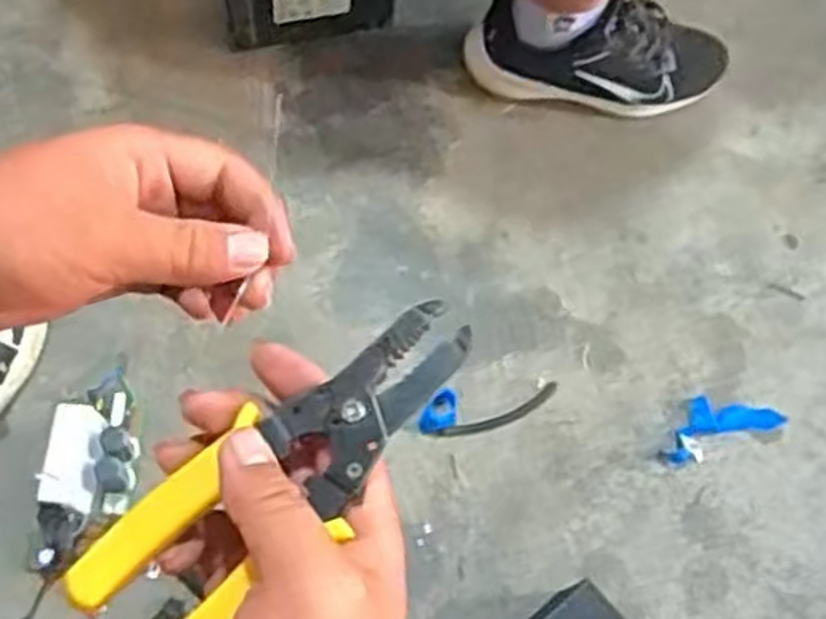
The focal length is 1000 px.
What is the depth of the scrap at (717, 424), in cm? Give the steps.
Opposite edges: (662, 458), (782, 413)
Actual span ~ 11.9 cm
Span in the image = sqrt((782 - 662)**2 + (458 - 413)**2) = 128 px
Depth = focal length * actual span / span in the image = 1000 * 11.9 / 128 = 93.0 cm
